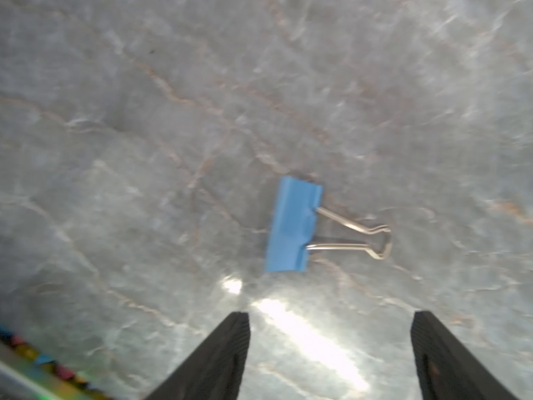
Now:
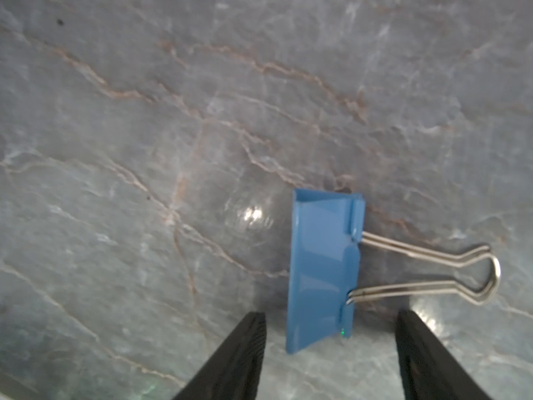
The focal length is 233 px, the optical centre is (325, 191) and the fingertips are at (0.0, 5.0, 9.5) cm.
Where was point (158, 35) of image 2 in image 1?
[215, 74]
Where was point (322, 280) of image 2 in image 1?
[291, 236]
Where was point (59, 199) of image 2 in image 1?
[106, 157]
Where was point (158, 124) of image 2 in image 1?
[200, 122]
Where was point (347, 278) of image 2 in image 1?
[306, 236]
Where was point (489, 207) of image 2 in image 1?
[386, 203]
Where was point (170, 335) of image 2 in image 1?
[165, 273]
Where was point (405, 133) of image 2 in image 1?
[346, 156]
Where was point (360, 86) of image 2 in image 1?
[325, 127]
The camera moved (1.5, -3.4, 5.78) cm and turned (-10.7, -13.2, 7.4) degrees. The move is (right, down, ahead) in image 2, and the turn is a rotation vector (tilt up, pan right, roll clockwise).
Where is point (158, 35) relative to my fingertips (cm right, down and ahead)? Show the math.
In image 1: (215, 74)
Lens distortion: small
Corrected for the turn = (215, 74) rotated by (10.7, 13.2, -7.4) degrees = (250, 40)
Disparity in x = 250 - 158 = 92 px
Pixels from centre = 250 - 325 = -75 px
Depth = (focal length · move right - pixels from centre · move ahead) / disparity = (233 · 1.5 - (-75) · 5.78) / 92 = (349.5 - (-433.5)) / 92 = 783 / 92 = 8.5 cm
Right of the camera ≈ -6.1 cm
Down from the camera ≈ -5.4 cm
From the fingertips = (right, down, depth) - fingertips = (-6.1, -5.4, 8.5) - (0.0, 5.0, 9.5) = (-6.1, -10.4, -1.0) cm
Between the fingers? no
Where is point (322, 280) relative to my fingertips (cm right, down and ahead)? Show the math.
In image 1: (291, 236)
Lens distortion: small
Corrected for the turn = (291, 236) rotated by (10.7, 13.2, -7.4) degrees = (348, 192)
Disparity in y = 192 - 280 = -88 px
Pixels from centre = 192 - 191 = 1 px
Depth = (focal length · move down - pixels from centre · move ahead) / disparity = (233 · (-3.4) - 1 · 5.78) / (-88) = (-792.2 - 5.78) / (-88) = -797.98 / (-88) = 9.1 cm
Right of the camera ≈ -0.1 cm
Down from the camera ≈ 3.2 cm
From the fingertips = (right, down, depth) - fingertips = (-0.1, 3.2, 9.1) - (0.0, 5.0, 9.5) = (-0.1, -1.8, -0.4) cm
Between the fingers? no
